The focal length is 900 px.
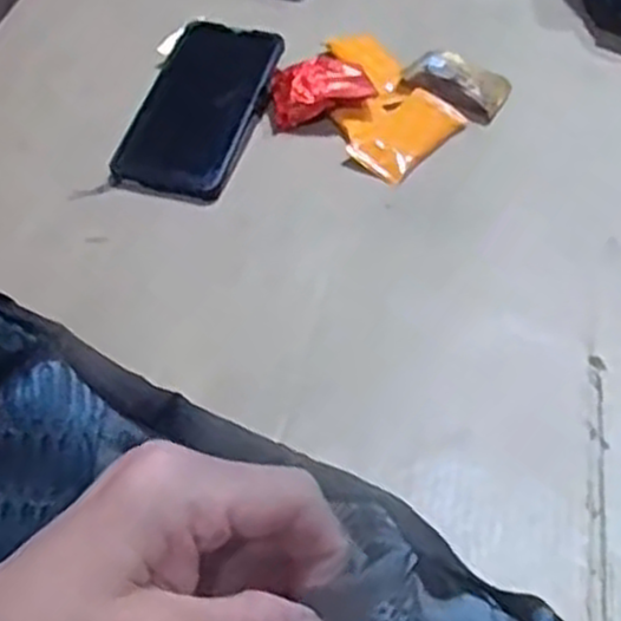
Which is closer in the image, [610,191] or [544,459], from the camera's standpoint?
[544,459]

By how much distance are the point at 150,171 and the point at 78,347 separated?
0.321 metres

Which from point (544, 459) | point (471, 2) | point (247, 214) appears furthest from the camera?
point (471, 2)

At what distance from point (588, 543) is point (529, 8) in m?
0.553

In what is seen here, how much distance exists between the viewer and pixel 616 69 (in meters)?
0.748

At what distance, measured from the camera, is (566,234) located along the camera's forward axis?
1.948 ft

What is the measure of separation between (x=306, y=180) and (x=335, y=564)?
1.368ft

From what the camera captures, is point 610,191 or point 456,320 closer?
point 456,320

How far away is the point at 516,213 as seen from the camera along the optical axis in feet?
1.992

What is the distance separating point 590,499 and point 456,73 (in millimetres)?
369

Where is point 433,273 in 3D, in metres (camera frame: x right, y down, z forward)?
(0.078, -0.023, 0.567)

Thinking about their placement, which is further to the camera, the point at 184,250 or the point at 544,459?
the point at 184,250

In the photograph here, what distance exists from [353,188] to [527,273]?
0.451 ft

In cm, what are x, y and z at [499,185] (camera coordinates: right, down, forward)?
(13.2, -8.6, 62.6)

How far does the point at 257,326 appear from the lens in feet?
1.757

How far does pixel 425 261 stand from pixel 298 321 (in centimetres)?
9.6

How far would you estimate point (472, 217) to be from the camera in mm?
608

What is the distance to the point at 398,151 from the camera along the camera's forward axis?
0.643 metres

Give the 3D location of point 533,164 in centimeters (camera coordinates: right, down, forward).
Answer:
(15.8, -10.3, 64.2)

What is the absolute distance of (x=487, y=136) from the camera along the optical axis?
66.6cm

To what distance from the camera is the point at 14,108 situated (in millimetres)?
660

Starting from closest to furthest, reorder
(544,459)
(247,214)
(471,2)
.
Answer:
(544,459) < (247,214) < (471,2)

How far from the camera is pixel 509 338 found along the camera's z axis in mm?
530
